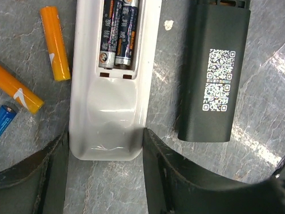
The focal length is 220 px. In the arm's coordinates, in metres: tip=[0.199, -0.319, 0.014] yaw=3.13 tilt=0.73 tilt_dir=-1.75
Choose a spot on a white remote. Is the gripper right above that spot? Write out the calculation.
White remote: pixel (106, 123)
Going straight down, the gripper lands at: (106, 136)
Error right in the picture ≈ -0.001 m
Error up in the picture ≈ 0.011 m
Picture right, in the arm's axes = (cos(yaw), sin(yaw)) = (cos(3.13), sin(3.13)) = (-1.000, 0.012)
Picture up, in the arm's axes = (-sin(yaw), cos(yaw)) = (-0.012, -1.000)
Move = error right · picture right + error up · picture up = -0.001 · (-1.000, 0.012) + 0.011 · (-0.012, -1.000) = (0.001, -0.011) m
Target = tip + move = (0.199, -0.319) + (0.001, -0.011) = (0.200, -0.330) m
Length of the move = √(0.001² + (-0.011)²) = 0.011 m
Lined up (within 0.02 m)? 0.011 < 0.02, so yes
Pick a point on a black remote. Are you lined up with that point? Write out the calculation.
Black remote: pixel (212, 84)
Going straight down, the gripper lands at: (106, 136)
Error right in the picture ≈ 0.071 m
Error up in the picture ≈ 0.034 m
Picture right, in the arm's axes = (cos(yaw), sin(yaw)) = (cos(3.13), sin(3.13)) = (-1.000, 0.012)
Picture up, in the arm's axes = (-sin(yaw), cos(yaw)) = (-0.012, -1.000)
Move = error right · picture right + error up · picture up = 0.071 · (-1.000, 0.012) + 0.034 · (-0.012, -1.000) = (-0.071, -0.033) m
Target = tip + move = (0.199, -0.319) + (-0.071, -0.033) = (0.128, -0.352) m
Length of the move = √((-0.071)² + (-0.033)²) = 0.078 m
Lined up (within 0.02 m)? 0.078 ≥ 0.02, so no
